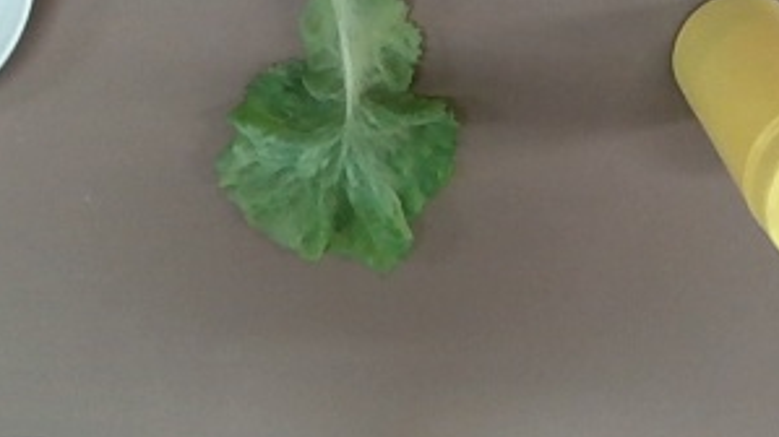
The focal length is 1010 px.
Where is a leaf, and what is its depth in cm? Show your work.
Pixel: (337, 157)
Endpoints: (264, 71), (443, 182)
Size in pixels = sqrt((443 - 264)^2 + (182 - 71)^2) = 211 px
Actual size ≈ 10.9 cm
Distance = focal length * actual size / size in pixels = 1010 * 10.9 / 211 = 52.2 cm
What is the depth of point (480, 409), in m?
0.59
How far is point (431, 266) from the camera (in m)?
0.56
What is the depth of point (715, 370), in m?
0.58
